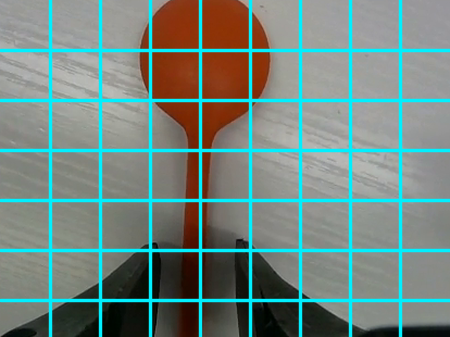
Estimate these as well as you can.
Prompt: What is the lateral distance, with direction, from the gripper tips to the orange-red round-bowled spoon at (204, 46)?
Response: Right by 3 mm

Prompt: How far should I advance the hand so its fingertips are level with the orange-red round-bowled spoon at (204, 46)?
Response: 35 mm

